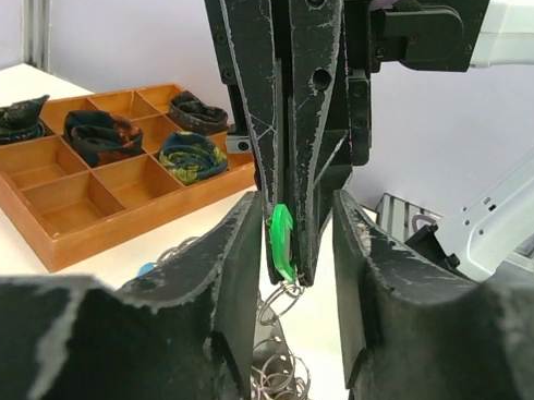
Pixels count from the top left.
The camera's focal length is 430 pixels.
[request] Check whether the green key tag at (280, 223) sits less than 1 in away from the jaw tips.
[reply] Yes
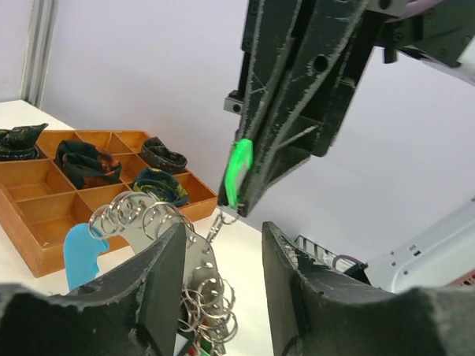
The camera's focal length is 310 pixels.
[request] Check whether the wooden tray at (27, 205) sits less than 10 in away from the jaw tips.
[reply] No
